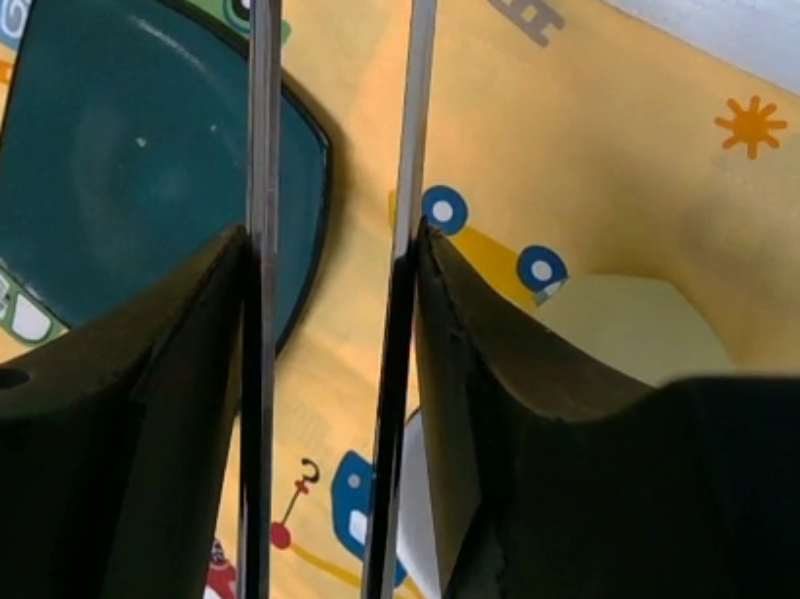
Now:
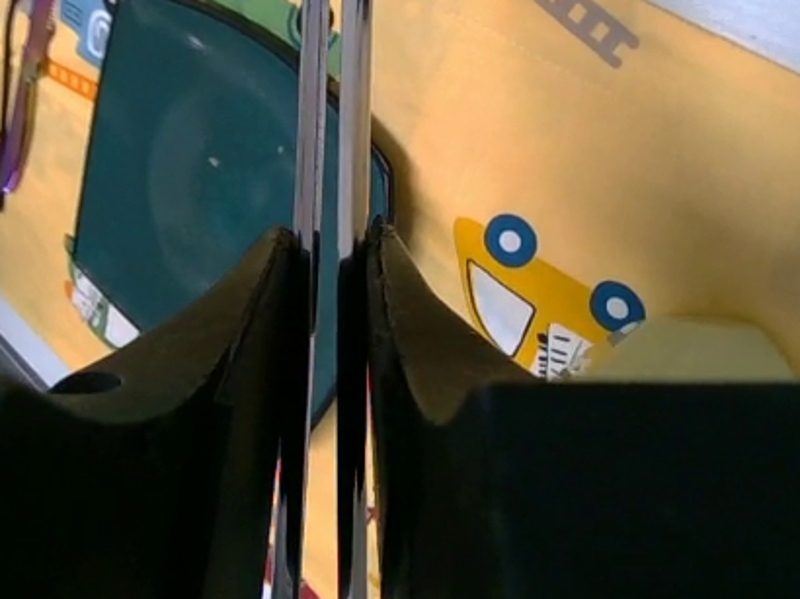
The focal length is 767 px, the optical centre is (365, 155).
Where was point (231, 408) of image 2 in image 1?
on the gripper
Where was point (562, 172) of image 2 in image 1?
[492, 145]
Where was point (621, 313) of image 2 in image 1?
[545, 274]
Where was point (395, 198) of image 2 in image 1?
[332, 173]
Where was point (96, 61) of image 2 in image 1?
[11, 41]
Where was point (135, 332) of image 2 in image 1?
[48, 322]
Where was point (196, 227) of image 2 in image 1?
[120, 209]
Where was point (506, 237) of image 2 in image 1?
[439, 207]
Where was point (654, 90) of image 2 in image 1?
[577, 68]
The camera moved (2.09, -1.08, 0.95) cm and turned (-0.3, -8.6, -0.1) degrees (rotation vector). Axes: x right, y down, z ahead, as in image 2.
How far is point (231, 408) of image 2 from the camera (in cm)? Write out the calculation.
In image 1: it moves with the camera, so can't triangulate
Depth by eye: about 6.8 cm
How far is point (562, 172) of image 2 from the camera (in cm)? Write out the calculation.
In image 1: (492, 145)
Lens distortion: small
With the camera's turn undone = (492, 145) rotated by (0.3, 8.6, 0.1) degrees = (614, 141)
Shift in x = 614 - 562 = 52 px
Pixels from centre = 614 - 365 = 249 px
Depth = (focal length * move right - pixels from centre * move ahead) / shift = (767 * 2.09 - 249 * 0.95) / 52 = (1603.03 - 236.55) / 52 = 1366.48 / 52 = 26.3 cm
